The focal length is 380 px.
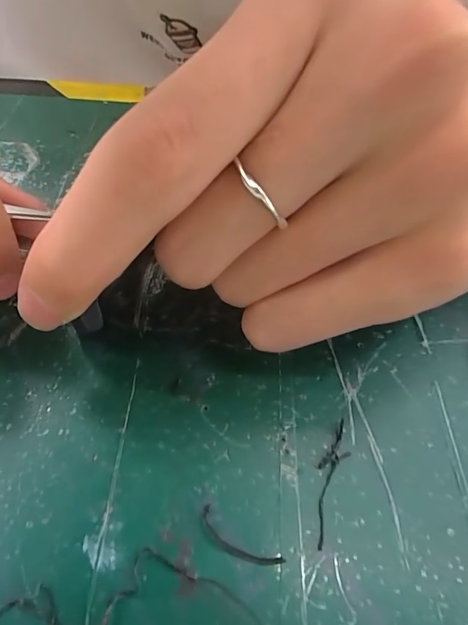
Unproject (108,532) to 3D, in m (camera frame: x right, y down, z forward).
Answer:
(-0.028, 0.050, 0.075)

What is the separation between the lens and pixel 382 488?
9.2 cm

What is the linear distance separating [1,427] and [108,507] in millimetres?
36

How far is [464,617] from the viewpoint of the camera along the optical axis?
0.254ft

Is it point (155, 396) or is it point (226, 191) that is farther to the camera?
point (155, 396)

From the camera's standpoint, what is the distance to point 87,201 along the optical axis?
0.068 metres

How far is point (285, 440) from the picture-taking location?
96mm

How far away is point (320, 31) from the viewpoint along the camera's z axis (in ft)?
0.236

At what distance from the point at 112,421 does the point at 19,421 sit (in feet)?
0.081

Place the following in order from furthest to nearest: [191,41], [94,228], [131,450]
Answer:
[191,41]
[131,450]
[94,228]

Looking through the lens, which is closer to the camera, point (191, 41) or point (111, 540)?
point (111, 540)

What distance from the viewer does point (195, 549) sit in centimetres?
7.6

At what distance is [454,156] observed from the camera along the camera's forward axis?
0.244ft

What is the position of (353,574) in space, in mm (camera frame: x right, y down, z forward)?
(25, 56, 79)

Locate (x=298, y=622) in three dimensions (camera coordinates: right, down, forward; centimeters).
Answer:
(1.2, 6.3, 7.1)

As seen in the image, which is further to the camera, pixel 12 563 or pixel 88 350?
pixel 88 350

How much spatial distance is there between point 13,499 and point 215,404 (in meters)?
0.055

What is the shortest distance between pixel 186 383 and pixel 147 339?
19 mm

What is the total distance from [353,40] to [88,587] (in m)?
0.112

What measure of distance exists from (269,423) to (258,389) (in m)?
0.010

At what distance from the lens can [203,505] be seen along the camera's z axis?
0.083m

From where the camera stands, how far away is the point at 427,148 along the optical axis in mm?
74

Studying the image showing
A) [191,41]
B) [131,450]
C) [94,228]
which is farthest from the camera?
[191,41]
